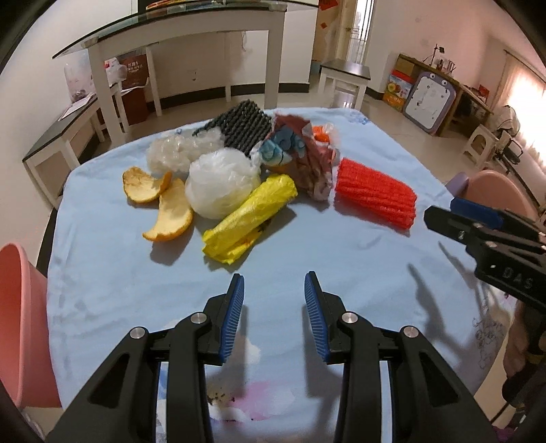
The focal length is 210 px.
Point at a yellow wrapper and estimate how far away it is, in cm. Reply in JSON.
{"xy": [226, 242], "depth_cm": 15.3}
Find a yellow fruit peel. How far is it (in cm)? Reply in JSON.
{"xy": [141, 186], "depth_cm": 19.2}
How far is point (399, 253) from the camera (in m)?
0.170
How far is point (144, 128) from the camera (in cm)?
126.0
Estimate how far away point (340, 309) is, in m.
0.086
